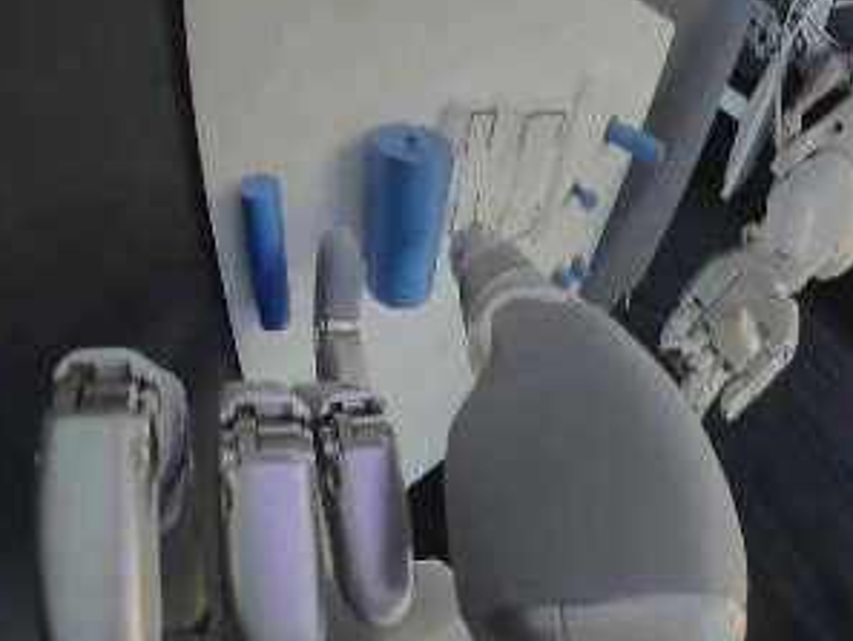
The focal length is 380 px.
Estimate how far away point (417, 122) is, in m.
0.158
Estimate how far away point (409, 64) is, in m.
0.140
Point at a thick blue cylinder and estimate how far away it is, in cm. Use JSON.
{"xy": [406, 214], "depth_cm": 14.1}
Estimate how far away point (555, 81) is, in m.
0.201
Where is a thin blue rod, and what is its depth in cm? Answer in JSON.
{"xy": [268, 248], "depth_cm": 12.3}
